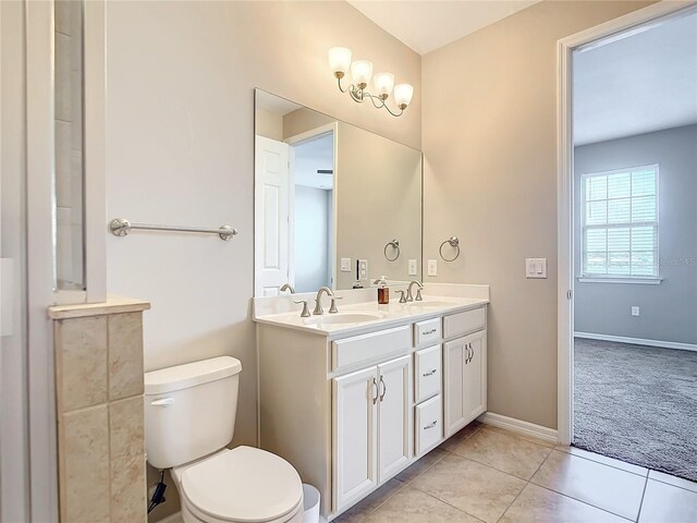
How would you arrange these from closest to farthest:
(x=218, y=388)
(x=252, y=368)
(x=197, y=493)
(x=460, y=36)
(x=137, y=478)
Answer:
(x=137, y=478)
(x=197, y=493)
(x=218, y=388)
(x=252, y=368)
(x=460, y=36)

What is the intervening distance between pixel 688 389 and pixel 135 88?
433 cm

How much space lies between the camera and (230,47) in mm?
1734

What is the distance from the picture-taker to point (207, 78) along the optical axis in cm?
165

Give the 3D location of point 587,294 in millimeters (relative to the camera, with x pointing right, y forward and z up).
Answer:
(3151, 5098, -438)

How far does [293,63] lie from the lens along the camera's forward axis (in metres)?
2.01

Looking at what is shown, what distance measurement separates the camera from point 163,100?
5.00 ft

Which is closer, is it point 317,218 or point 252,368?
point 252,368

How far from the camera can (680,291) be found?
4430mm

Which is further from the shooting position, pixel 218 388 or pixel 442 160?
pixel 442 160

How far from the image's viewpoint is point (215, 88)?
1679mm

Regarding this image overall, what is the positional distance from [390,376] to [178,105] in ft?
4.82

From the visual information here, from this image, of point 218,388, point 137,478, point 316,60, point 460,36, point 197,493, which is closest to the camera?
point 137,478

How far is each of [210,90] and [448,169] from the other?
1.71m

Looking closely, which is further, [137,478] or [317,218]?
[317,218]

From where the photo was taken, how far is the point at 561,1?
2.26 m

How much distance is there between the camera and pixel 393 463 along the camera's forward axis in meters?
1.77

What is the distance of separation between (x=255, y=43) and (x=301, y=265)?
3.60 ft

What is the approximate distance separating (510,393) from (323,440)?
1489 mm

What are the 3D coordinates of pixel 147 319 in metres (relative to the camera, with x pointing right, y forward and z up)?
(-0.77, 1.48, -0.22)

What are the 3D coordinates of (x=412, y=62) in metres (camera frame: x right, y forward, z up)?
(0.47, 2.83, 1.45)

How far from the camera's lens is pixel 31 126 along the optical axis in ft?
2.14

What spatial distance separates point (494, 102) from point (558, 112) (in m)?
0.41
